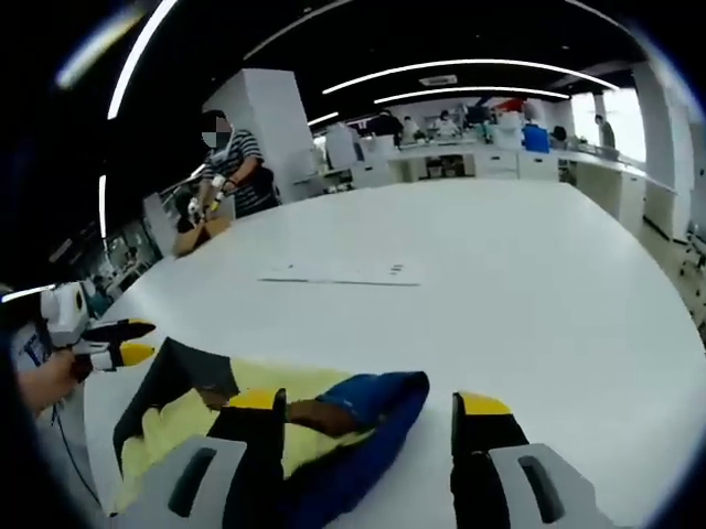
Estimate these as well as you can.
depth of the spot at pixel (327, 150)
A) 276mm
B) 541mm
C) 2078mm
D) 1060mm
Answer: C)
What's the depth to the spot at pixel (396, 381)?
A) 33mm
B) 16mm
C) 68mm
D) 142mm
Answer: D)
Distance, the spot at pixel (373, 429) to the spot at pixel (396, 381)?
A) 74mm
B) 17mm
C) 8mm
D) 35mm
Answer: D)
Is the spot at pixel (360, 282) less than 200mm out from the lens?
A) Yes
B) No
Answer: B)
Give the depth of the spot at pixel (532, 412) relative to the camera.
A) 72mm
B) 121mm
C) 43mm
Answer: B)
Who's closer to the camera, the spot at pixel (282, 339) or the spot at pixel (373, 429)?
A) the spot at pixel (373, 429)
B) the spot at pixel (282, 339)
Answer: A)
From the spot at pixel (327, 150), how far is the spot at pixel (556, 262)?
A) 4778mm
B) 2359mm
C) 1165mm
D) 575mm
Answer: B)
